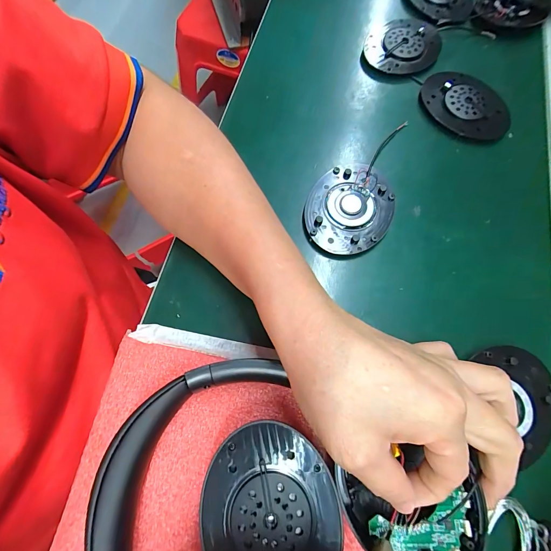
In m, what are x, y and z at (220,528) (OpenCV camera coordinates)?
(-0.028, 0.130, 0.160)

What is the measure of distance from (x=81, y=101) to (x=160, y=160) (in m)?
0.050

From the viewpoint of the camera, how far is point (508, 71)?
316 millimetres

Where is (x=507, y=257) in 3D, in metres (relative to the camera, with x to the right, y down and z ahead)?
(0.184, -0.014, 0.247)

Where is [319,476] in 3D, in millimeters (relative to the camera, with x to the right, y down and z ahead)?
(24, 109, 168)

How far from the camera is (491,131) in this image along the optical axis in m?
0.284

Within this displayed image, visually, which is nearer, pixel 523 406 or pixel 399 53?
pixel 523 406

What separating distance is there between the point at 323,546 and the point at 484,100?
37.0 centimetres

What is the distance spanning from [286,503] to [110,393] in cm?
12.8

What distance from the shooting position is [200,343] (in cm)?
22.4

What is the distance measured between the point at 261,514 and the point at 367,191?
0.756 ft

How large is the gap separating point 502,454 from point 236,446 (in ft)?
0.446

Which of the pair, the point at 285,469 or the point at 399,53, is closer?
the point at 285,469

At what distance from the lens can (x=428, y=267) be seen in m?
0.245

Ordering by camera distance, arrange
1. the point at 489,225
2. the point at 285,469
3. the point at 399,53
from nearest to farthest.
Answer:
1. the point at 285,469
2. the point at 489,225
3. the point at 399,53

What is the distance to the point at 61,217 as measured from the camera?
0.703 ft

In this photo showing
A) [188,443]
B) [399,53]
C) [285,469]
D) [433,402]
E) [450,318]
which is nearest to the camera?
[433,402]

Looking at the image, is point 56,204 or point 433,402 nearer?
point 433,402

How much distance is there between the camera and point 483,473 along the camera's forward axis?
16.6 centimetres

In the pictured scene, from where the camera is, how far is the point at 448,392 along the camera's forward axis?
5.43 inches

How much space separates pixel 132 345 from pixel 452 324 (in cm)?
22.9

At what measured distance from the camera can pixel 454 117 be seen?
290 mm

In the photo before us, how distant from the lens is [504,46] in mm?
327
